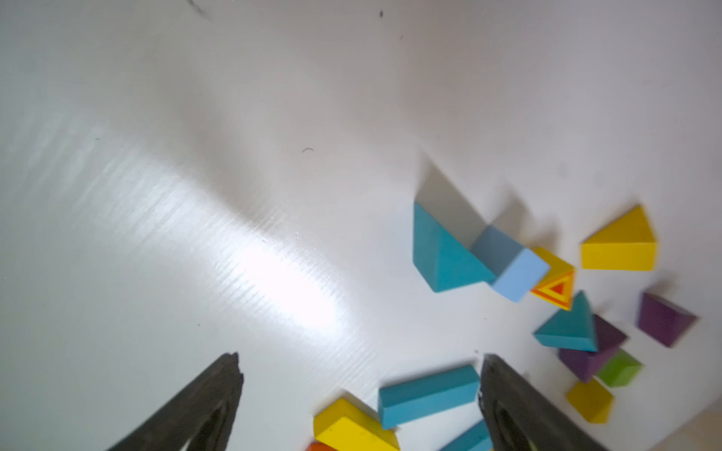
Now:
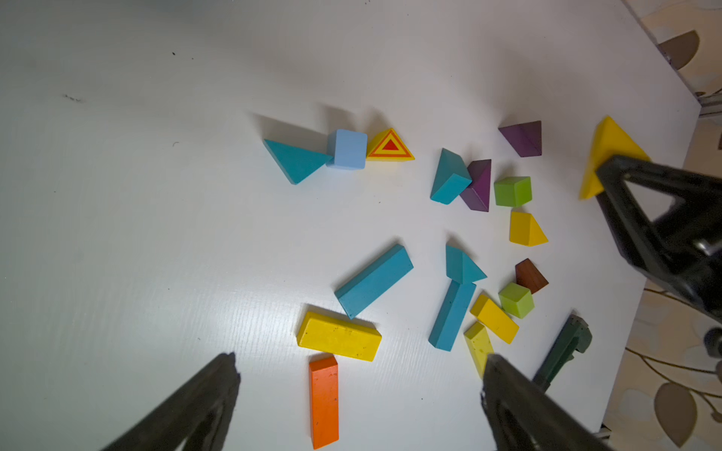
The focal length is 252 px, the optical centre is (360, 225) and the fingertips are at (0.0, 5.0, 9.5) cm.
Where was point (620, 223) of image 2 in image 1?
out of view
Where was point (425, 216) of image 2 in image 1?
[514, 349]
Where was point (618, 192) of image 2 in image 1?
out of view
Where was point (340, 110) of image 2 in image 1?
[522, 204]
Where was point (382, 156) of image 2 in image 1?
[543, 295]
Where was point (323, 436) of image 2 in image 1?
out of view
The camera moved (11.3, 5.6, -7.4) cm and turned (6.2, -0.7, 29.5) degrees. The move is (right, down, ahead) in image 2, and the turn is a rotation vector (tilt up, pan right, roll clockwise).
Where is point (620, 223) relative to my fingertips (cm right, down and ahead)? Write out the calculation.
Match in image 1: out of view, so can't triangulate
Depth by eye ≈ 19.0 cm
Right of the camera = (x − centre x) × depth / focal length = (620 − 360) × 19.0 / 252 = 19.6 cm
Down from the camera = (y − centre y) × depth / focal length = (223 − 225) × 19.0 / 252 = -0.2 cm
From the fingertips = (right, down, depth) − fingertips = (19.6, -0.2, 19.0) − (0.0, 5.0, 9.5) = (19.6, -5.2, 9.5) cm
Would the fingertips close on that exact spot? no
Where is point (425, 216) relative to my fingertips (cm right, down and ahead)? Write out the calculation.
Match in image 1: (514, 349)
Lens distortion: small
Without the rotation = (514, 349) rotated by (-6.2, 0.7, -29.5) degrees = (575, 285)
Disparity in x = 575 − 425 = 150 px
Pixels from centre = 575 − 360 = 215 px
Depth = (focal length × move right − pixels from centre × move ahead) / disparity = (252 × 11.3 − 215 × (-7.4)) / 150 = (2847.6 − (-1591)) / 150 = 4438.6 / 150 = 29.6 cm
Right of the camera ≈ 7.7 cm
Down from the camera ≈ -0.9 cm
From the fingertips = (right, down, depth) − fingertips = (7.7, -0.9, 29.6) − (0.0, 5.0, 9.5) = (7.7, -5.9, 20.1) cm
Would the fingertips close on that exact spot? no
